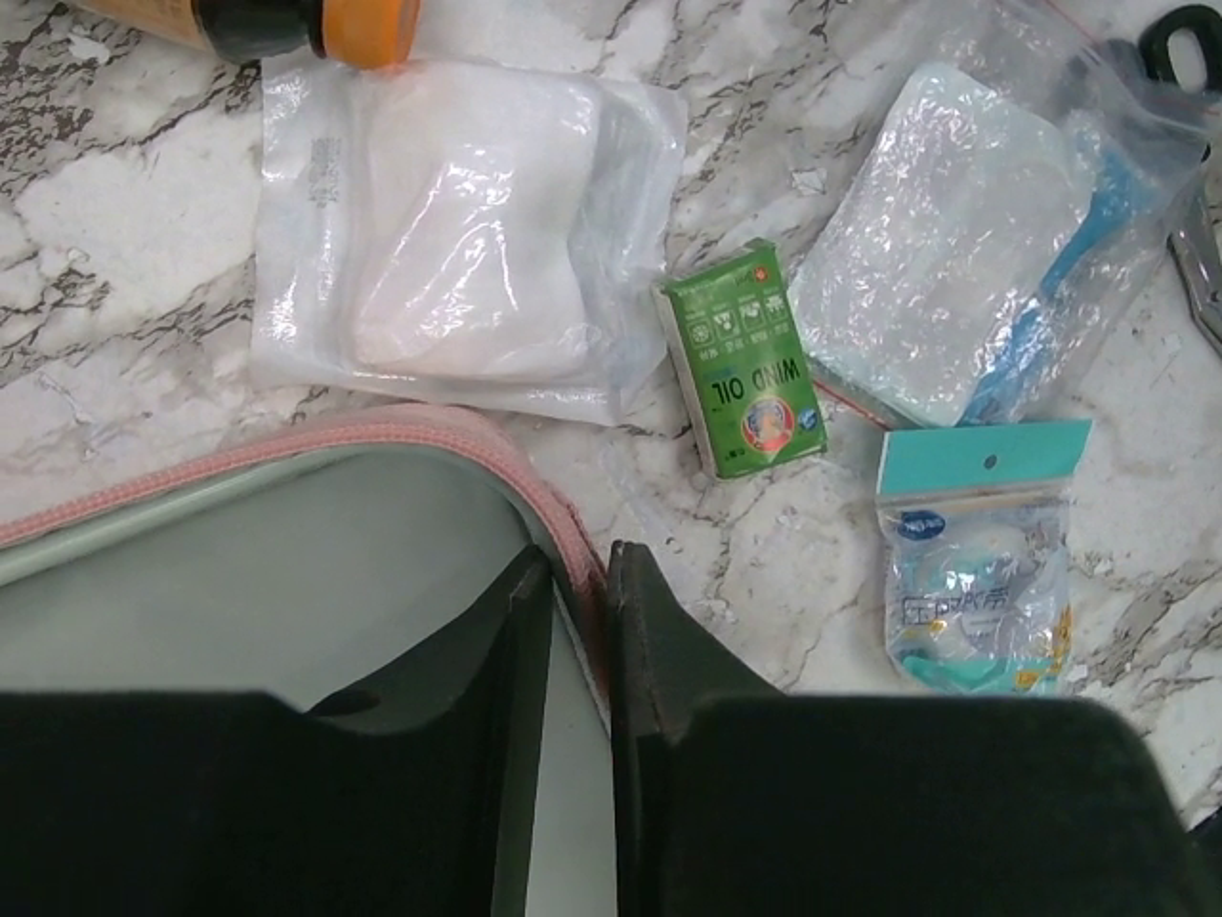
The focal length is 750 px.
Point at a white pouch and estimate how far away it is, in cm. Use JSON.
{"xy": [464, 214], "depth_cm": 17.8}
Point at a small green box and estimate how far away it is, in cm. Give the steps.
Location: (736, 344)
Endpoints: (714, 268), (769, 467)
Size in the image = √((769 - 714)² + (467 - 268)²) = 206 px
Actual size ≈ 5.5 cm
Depth = focal length · actual size / size in the image = 750 · 5.5 / 206 = 20.0 cm
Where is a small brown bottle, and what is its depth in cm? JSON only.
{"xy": [363, 33], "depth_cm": 16.6}
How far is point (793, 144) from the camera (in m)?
0.22
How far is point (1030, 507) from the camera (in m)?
0.24
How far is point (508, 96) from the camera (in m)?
0.18
